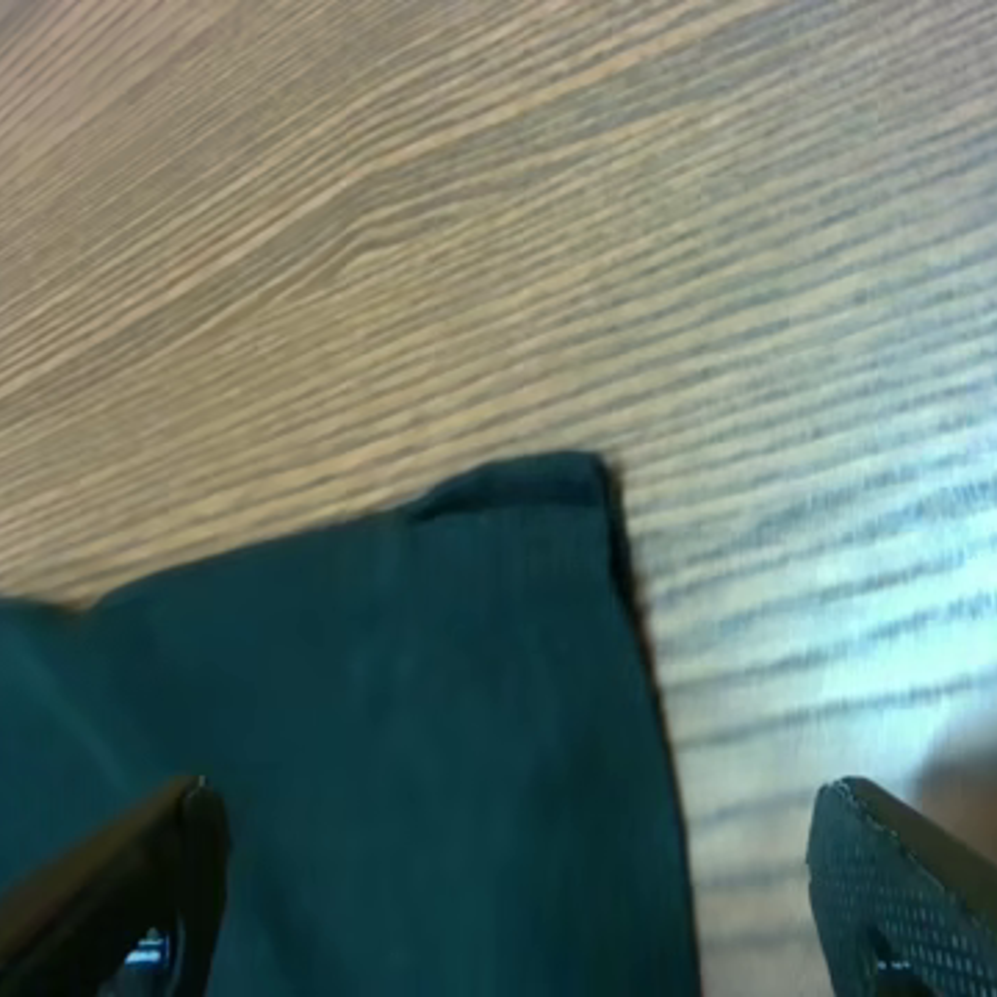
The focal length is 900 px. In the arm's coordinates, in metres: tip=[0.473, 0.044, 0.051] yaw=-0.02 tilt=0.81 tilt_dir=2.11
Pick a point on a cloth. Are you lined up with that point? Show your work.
Cloth: at (378, 668)
Where the gripper would land, going straight down: (695, 784)
Offset right in the picture ≈ -0.065 m
Offset up in the picture ≈ 0.020 m
Picture right, in the arm's axes = (cos(yaw), sin(yaw)) = (cos(-0.02), sin(-0.02)) = (1.000, -0.020)
Picture up, in the arm's axes = (-sin(yaw), cos(yaw)) = (0.020, 1.000)
Move = offset right × picture right + offset up × picture up = -0.065 × (1.000, -0.020) + 0.020 × (0.020, 1.000) = (-0.065, 0.021) m
New position = tip + move = (0.473, 0.044) + (-0.065, 0.021) = (0.408, 0.065) m
Distance to move = √((-0.065)² + 0.021²) = 0.068 m
Lined up (within 0.02 m)? 0.068 ≥ 0.02, so no
